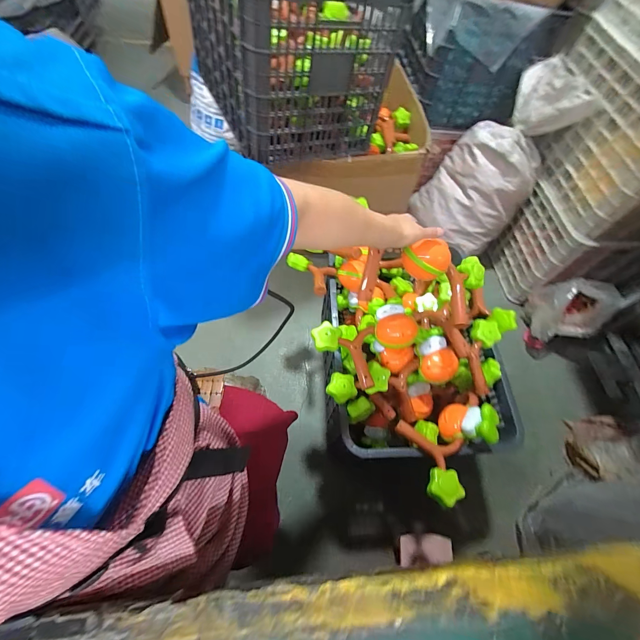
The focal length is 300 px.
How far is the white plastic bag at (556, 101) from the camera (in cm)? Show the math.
Edge pixels: (511, 125), (593, 90)
Actual size ≈ 31.5 cm
Size in the image = √((593 − 511)² + (125 − 90)²) = 89 px
Distance from the camera = focal length × actual size / size in the image = 300 × 31.5 / 89 = 106.2 cm
